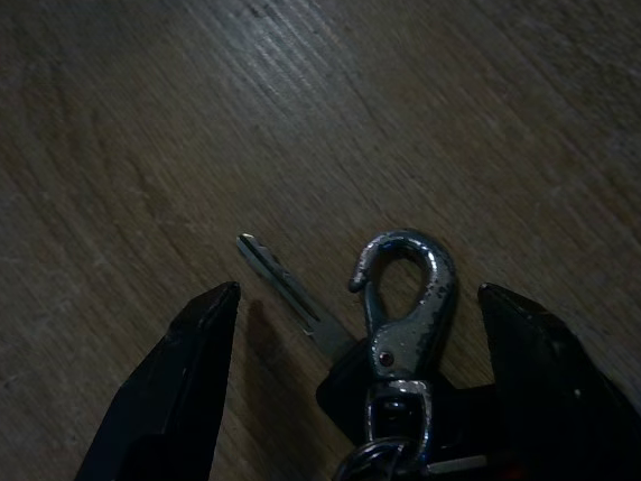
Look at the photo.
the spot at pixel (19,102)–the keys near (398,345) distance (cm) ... 13.9
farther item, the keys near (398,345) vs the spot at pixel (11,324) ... spot at pixel (11,324)
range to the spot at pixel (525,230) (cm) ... 11.6
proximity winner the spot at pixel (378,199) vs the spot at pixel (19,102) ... spot at pixel (378,199)
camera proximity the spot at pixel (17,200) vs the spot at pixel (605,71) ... spot at pixel (605,71)
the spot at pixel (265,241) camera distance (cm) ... 12.8
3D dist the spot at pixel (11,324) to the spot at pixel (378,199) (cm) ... 12.1
